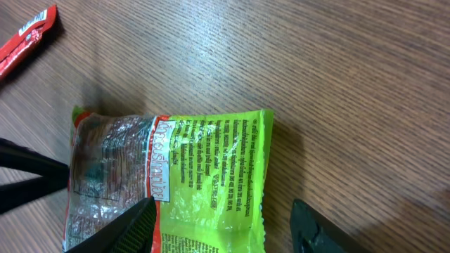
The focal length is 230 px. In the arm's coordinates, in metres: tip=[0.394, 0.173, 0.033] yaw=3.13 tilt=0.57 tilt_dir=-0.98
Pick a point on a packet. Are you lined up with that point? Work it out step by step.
Packet: pixel (188, 160)
Going straight down, the gripper lands at: (237, 196)
Gap right in the image ≈ -0.027 m
Gap up in the image ≈ 0.017 m
Image right, in the arm's axes = (cos(yaw), sin(yaw)) = (cos(3.13), sin(3.13)) = (-1.000, 0.012)
Image up, in the arm's axes = (-sin(yaw), cos(yaw)) = (-0.012, -1.000)
Move = gap right × image right + gap up × image up = -0.027 × (-1.000, 0.012) + 0.017 × (-0.012, -1.000) = (0.027, -0.017) m
Target = tip + move = (0.394, 0.173) + (0.027, -0.017) = (0.421, 0.156) m
Distance to move = √(0.027² + (-0.017)²) = 0.032 m
Lined up (within 0.02 m)? 0.032 ≥ 0.02, so no
